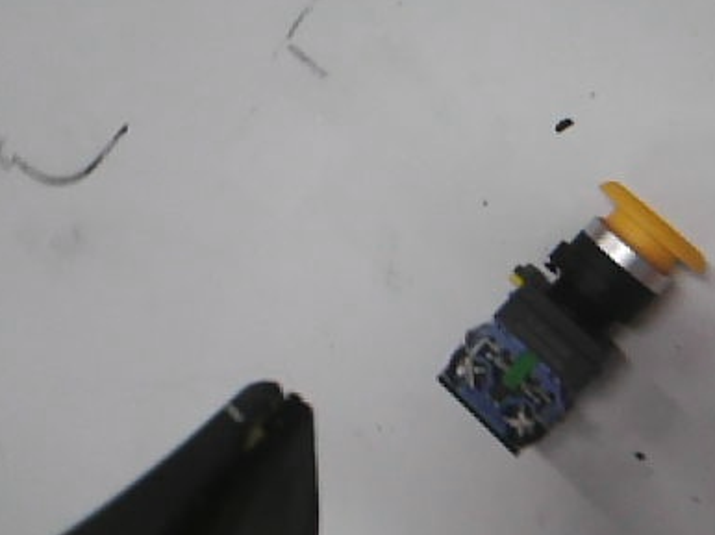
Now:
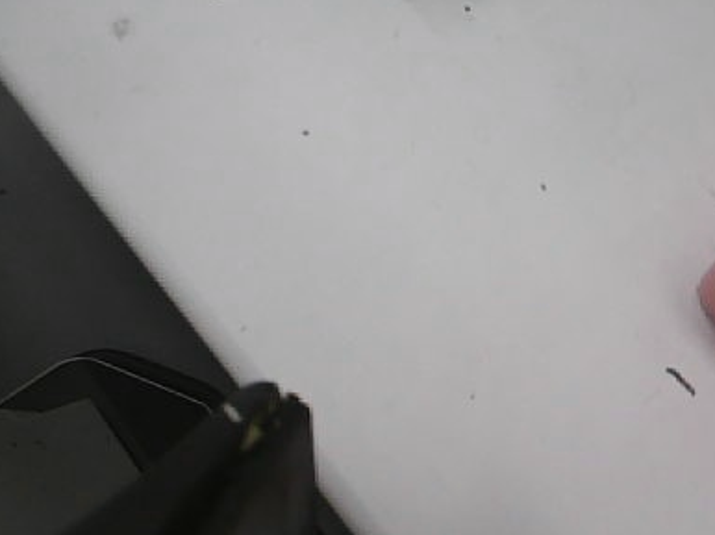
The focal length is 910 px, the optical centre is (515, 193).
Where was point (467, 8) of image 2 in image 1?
[639, 454]
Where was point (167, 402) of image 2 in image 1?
hidden
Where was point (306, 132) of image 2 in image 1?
out of view
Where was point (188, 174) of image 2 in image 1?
out of view
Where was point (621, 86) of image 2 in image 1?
out of view
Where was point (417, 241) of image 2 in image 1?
out of view
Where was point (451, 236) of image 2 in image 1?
out of view
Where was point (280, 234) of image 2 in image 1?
out of view
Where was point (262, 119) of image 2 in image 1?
out of view
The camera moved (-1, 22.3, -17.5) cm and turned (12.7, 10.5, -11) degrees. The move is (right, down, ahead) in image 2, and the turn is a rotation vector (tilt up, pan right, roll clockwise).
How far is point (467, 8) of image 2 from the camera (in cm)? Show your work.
Match in image 1: (639, 454)
Lens distortion: small
Without the rotation = (639, 454) rotated by (-12.7, -10.5, 11) degrees = (398, 694)
Disparity in y = 694 − 8 = 686 px
Pixels from centre = 694 − 193 = 501 px
Depth = (focal length × move down − pixels from centre × move ahead) ÷ disparity = (910 × 22.3 − 501 × (-17.5)) ÷ 686 = (20293 − (-8767.5)) ÷ 686 = 29060.5 ÷ 686 = 42.4 cm
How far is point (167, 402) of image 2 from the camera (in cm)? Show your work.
Match in image 1: hidden, so can't triangulate
Estimated depth ≈ 100.4 cm
